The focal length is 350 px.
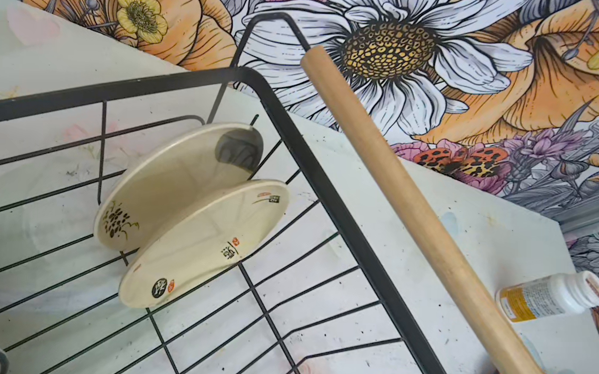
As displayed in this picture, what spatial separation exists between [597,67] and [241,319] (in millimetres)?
501

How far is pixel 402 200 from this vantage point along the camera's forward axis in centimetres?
23.4

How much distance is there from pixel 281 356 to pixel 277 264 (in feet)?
0.292

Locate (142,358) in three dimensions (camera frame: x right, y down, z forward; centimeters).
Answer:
(-13.3, 13.6, 27.3)

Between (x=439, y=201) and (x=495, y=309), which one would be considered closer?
(x=495, y=309)

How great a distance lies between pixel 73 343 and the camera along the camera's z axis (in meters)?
0.251

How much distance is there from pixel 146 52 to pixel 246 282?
29.5cm

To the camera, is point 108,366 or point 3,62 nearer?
point 108,366

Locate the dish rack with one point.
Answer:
[68,98]

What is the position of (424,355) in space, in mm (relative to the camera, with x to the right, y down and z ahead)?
(79, 104, 247)

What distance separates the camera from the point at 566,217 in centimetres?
79.5

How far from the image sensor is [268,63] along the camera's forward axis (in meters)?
0.458

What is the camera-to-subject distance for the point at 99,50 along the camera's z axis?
386 mm

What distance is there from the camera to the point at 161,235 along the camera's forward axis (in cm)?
20.6

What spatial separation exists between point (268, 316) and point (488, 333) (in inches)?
7.66

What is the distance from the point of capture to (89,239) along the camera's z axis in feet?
0.955

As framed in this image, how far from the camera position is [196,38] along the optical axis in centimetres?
41.9
